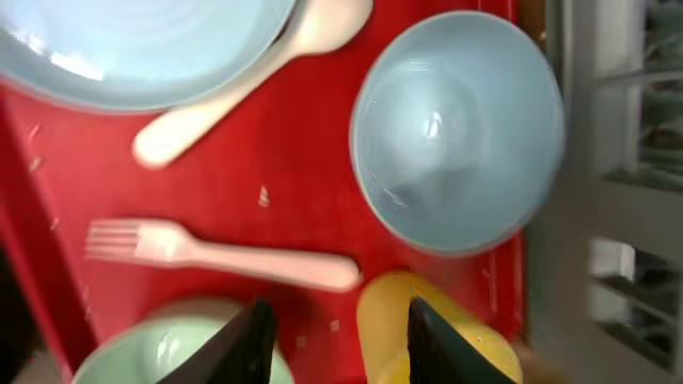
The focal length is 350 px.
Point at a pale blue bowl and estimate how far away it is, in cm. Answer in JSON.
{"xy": [459, 122], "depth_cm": 22.0}
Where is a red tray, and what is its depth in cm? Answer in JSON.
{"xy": [75, 179], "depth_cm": 19.2}
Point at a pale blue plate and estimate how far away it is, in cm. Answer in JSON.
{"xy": [112, 54], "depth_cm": 18.0}
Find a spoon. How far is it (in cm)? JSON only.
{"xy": [328, 20], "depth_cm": 18.7}
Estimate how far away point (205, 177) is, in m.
0.20
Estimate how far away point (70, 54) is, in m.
0.18
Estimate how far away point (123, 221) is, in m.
0.20
